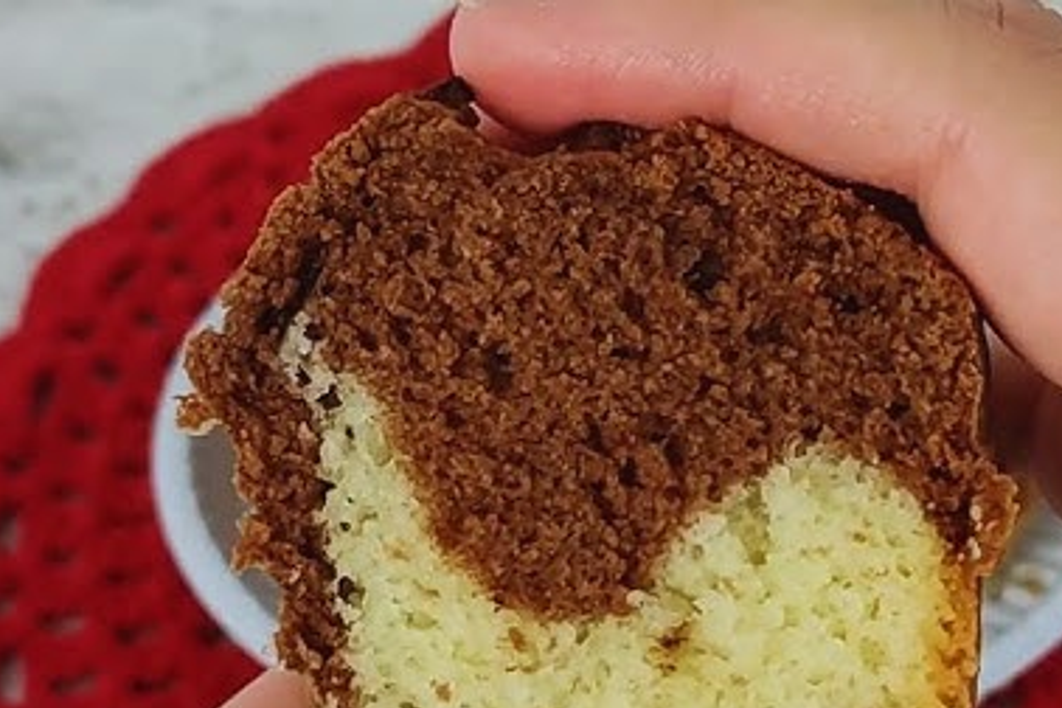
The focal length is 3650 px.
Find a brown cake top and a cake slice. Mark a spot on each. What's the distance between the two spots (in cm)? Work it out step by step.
Brown cake top: pixel (611, 338), depth: about 26.2 cm
Cake slice: pixel (613, 557), depth: about 26.5 cm
Gap in the image plane: about 1.6 cm
Depth gap = 26.5 - 26.2 = 0.3 cm
Straight-line distance = sqrt(gap in the image plane^2 + depth gap^2) = sqrt(1.6^2 + 0.3^2) = 1.6 cm
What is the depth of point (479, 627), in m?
0.27
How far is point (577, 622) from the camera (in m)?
0.27
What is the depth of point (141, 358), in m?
0.39
